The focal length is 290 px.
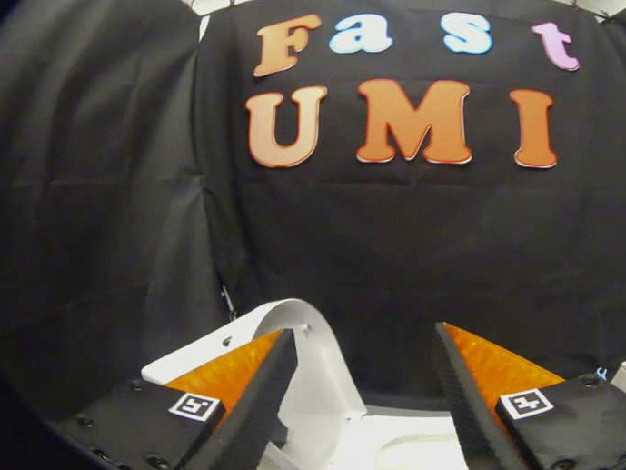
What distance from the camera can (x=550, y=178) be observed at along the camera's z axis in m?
0.80

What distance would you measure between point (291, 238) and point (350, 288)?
13.43 inches

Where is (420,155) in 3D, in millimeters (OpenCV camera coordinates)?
(385, -329, 979)

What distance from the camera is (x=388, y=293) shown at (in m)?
1.11

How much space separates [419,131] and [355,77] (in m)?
0.38

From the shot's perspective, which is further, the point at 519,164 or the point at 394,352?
the point at 394,352

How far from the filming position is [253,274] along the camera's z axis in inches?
55.17

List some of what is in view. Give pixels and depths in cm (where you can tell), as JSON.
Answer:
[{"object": "black cloth wall", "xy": [414, 256], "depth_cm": 104.6}, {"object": "lid", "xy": [314, 365]}]

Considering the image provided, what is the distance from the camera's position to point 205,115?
1284 millimetres

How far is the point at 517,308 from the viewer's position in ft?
3.01

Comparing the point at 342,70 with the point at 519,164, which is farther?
the point at 342,70

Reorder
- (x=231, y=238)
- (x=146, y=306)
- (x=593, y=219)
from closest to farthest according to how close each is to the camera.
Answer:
(x=593, y=219) → (x=146, y=306) → (x=231, y=238)

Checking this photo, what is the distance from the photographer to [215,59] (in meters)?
1.24

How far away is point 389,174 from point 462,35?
31.30 inches

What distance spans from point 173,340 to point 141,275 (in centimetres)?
35.3

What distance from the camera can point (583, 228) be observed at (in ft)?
2.51

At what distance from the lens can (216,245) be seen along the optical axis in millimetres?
1343

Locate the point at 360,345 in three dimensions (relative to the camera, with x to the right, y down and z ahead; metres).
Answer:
(0.187, 0.570, 1.207)
